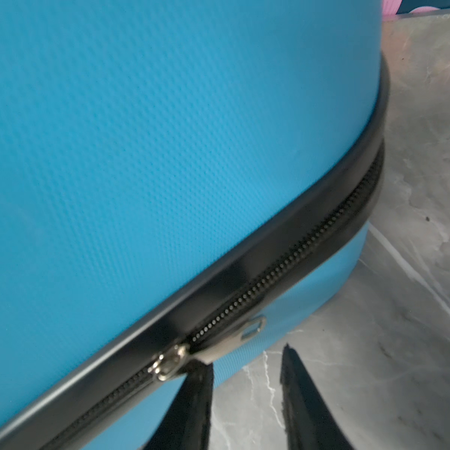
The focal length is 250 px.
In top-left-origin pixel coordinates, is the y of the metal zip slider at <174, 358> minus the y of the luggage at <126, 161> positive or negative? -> Positive.
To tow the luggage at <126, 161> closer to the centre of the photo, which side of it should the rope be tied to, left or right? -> Right.
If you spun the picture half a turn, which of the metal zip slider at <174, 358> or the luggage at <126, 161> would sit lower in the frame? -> The luggage.
